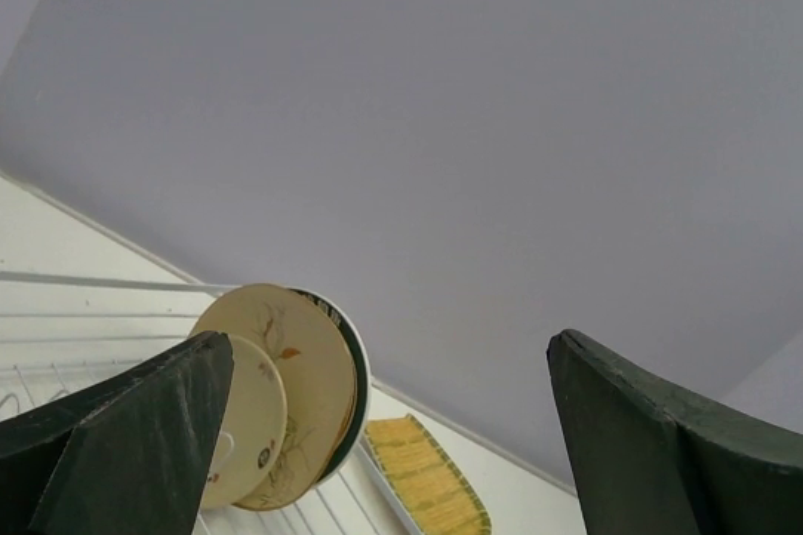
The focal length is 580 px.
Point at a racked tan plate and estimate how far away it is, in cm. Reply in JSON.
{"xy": [265, 314], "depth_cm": 54.8}
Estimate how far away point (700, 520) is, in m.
0.076
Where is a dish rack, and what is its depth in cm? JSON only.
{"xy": [25, 338], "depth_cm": 53.6}
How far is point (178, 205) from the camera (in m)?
0.757
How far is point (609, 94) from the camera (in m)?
0.748
